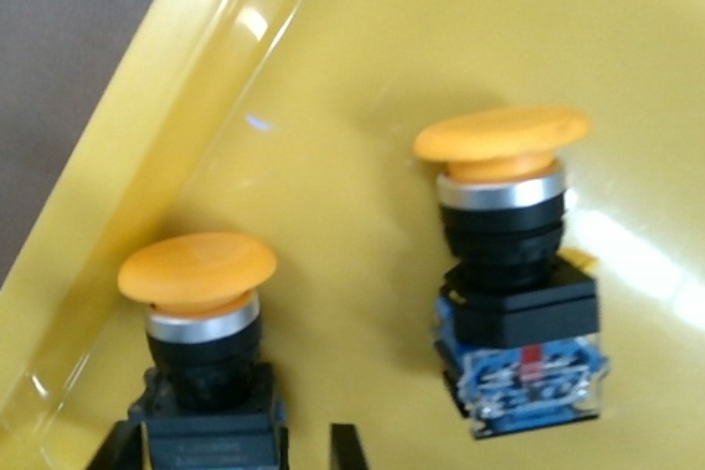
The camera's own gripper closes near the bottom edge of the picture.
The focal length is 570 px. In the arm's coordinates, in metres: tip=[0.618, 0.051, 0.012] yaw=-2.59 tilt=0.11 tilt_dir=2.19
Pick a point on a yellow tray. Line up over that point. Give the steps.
Yellow tray: at (320, 24)
Spot straight below the gripper: (239, 452)
Gap right in the image ≈ 0.023 m
Gap up in the image ≈ 0.118 m
Image right, in the arm's axes = (cos(yaw), sin(yaw)) = (cos(-2.59), sin(-2.59)) = (-0.852, -0.524)
Image up, in the arm's axes = (-sin(yaw), cos(yaw)) = (0.524, -0.852)
Move = gap right × image right + gap up × image up = 0.023 × (-0.852, -0.524) + 0.118 × (0.524, -0.852) = (0.042, -0.113) m
New position = tip + move = (0.618, 0.051) + (0.042, -0.113) = (0.660, -0.062) m
Distance to move = √(0.042² + (-0.113)²) = 0.121 m
Lined up to begin with (within 0.02 m)? 0.121 ≥ 0.02, so no
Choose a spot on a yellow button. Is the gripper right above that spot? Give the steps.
Yellow button: at (193, 273)
Spot straight below the gripper: (239, 452)
Gap right in the image ≈ -0.008 m
Gap up in the image ≈ 0.059 m
Image right, in the arm's axes = (cos(yaw), sin(yaw)) = (cos(-2.59), sin(-2.59)) = (-0.852, -0.524)
Image up, in the arm's axes = (-sin(yaw), cos(yaw)) = (0.524, -0.852)
Move = gap right × image right + gap up × image up = -0.008 × (-0.852, -0.524) + 0.059 × (0.524, -0.852) = (0.038, -0.046) m
New position = tip + move = (0.618, 0.051) + (0.038, -0.046) = (0.656, 0.005) m
Distance to move = √(0.038² + (-0.046)²) = 0.060 m
Lined up (within 0.02 m)? 0.060 ≥ 0.02, so no
